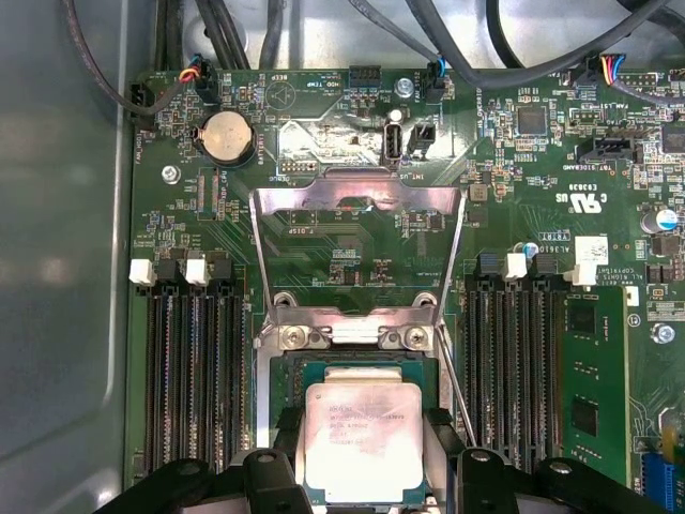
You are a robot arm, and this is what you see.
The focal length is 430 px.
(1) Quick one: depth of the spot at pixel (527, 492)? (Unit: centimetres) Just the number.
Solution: 10.6
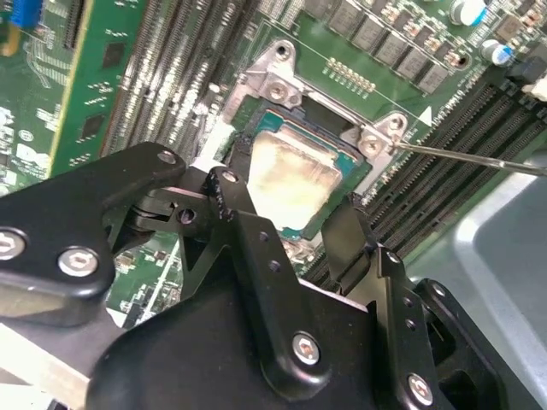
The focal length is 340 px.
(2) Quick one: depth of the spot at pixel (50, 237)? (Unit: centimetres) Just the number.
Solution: 6.1
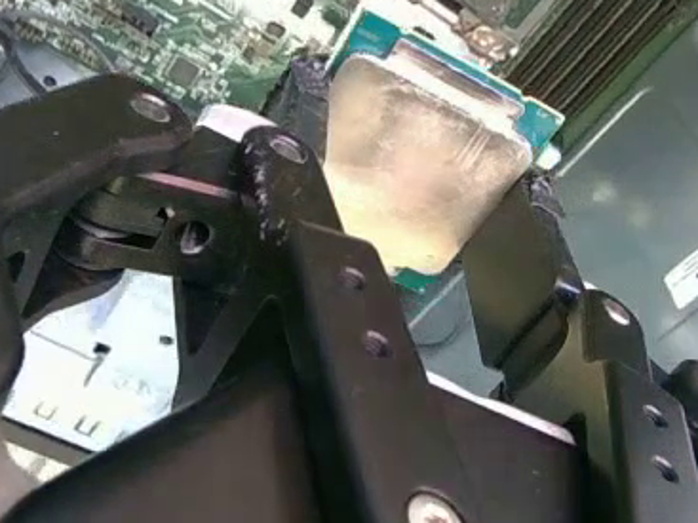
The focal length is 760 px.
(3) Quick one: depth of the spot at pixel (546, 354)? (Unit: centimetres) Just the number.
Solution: 11.9
